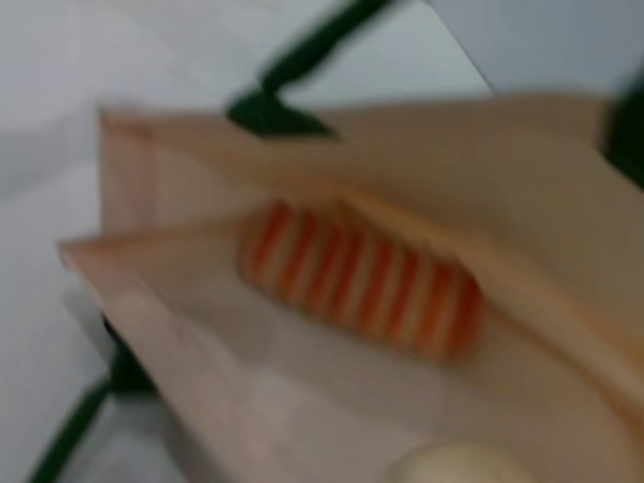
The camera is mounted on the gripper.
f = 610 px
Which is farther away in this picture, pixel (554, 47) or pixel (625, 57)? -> pixel (554, 47)
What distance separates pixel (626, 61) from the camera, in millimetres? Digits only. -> 513
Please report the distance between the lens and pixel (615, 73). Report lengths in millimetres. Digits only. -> 523
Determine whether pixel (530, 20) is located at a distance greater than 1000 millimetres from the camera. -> no
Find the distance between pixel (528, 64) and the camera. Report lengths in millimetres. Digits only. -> 623
